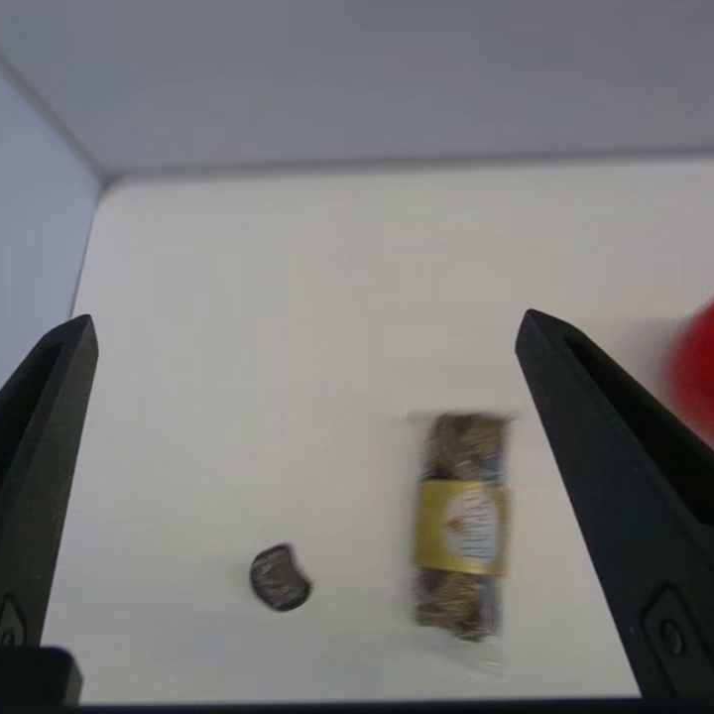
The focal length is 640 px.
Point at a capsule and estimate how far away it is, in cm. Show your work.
Position in the image: (280, 575)
Edges: (263, 552), (294, 609)
Size in pixels = √((294 − 263)² + (609 − 552)²) = 65 px
Actual size ≈ 3.5 cm
Depth = focal length × actual size ÷ size in pixels = 640 × 3.5 ÷ 65 = 34.5 cm
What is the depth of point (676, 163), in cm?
36.7
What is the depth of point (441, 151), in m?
0.394
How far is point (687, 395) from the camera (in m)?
0.289
